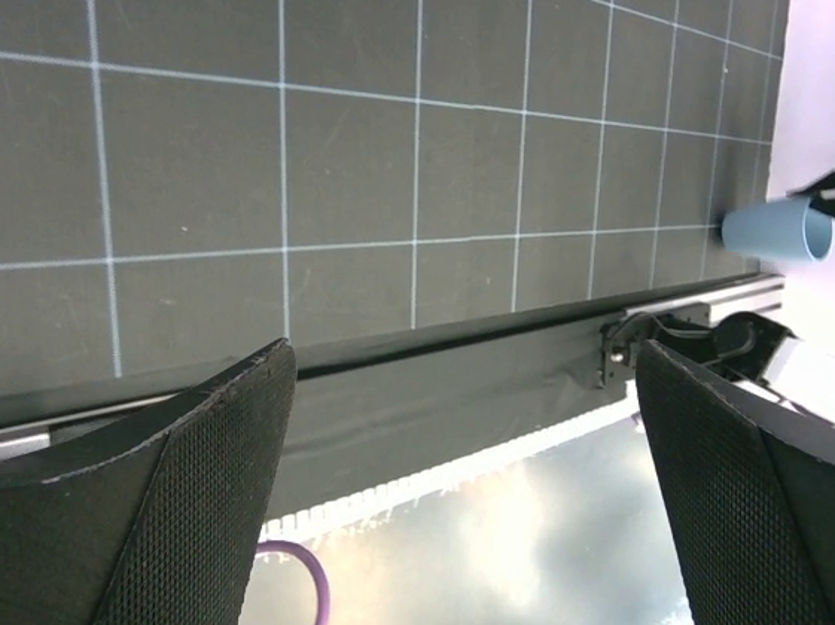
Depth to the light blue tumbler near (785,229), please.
In this image, the depth of the light blue tumbler near (785,229) is roughly 660mm.

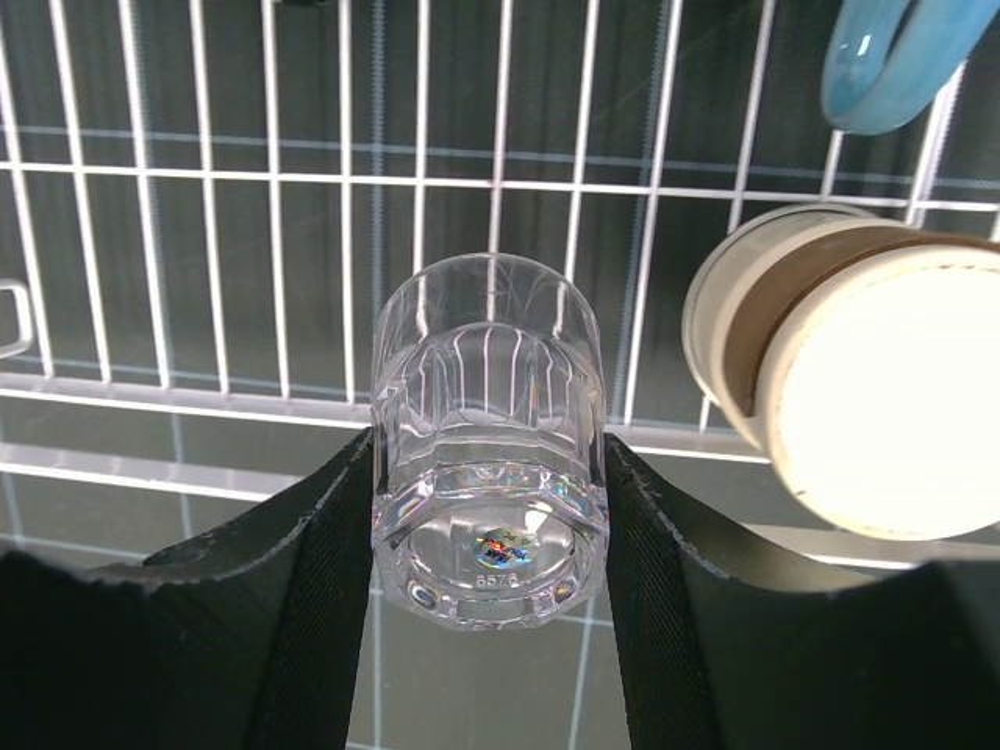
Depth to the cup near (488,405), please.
In this image, the depth of the cup near (488,405) is roughly 129mm.

